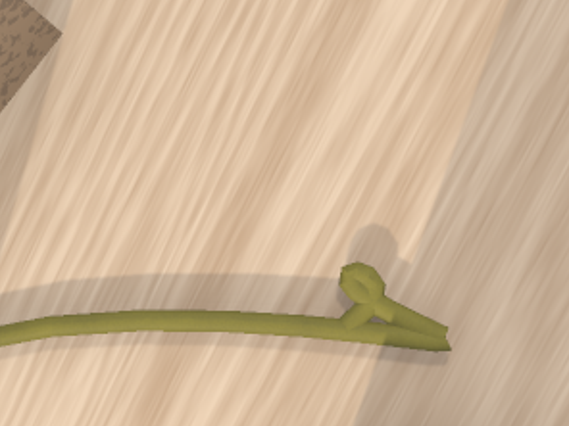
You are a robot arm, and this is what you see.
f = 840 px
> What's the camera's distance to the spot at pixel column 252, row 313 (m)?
0.247 m.
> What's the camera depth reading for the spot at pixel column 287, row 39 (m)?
0.254 m.
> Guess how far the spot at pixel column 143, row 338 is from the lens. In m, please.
0.252 m.
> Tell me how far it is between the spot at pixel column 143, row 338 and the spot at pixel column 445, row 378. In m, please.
0.090 m.
